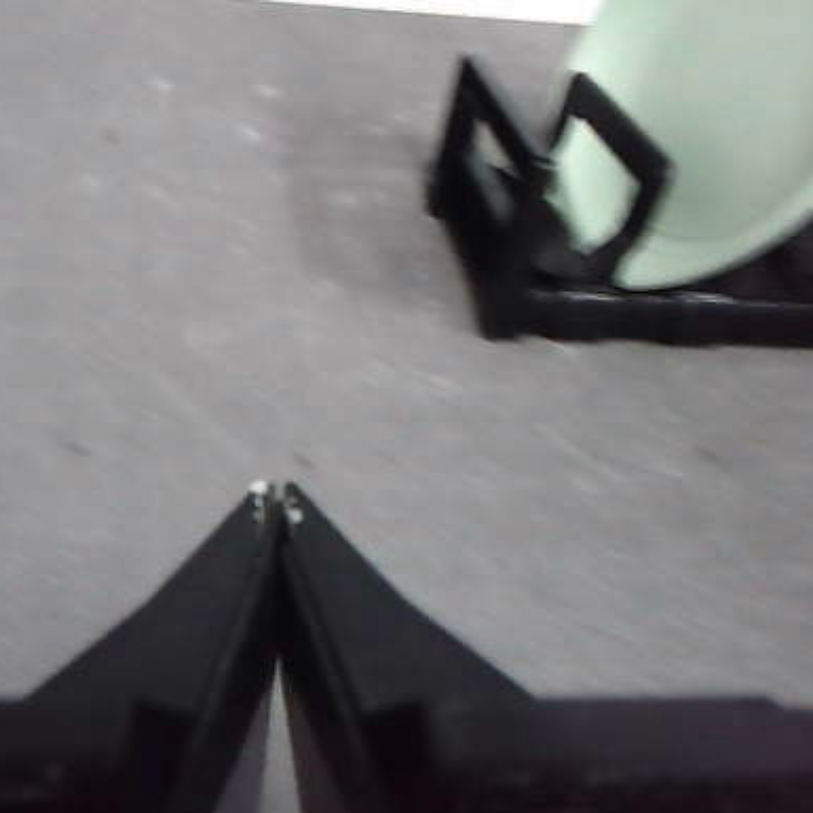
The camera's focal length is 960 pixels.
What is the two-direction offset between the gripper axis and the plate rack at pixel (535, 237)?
Right by 9.9 cm, then down by 2.6 cm.

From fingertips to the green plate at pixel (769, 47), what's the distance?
35.8 cm.

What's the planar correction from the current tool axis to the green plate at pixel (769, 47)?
Right by 20.2 cm, then up by 3.9 cm.

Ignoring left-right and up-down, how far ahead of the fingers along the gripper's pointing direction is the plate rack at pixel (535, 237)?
24.0 cm.

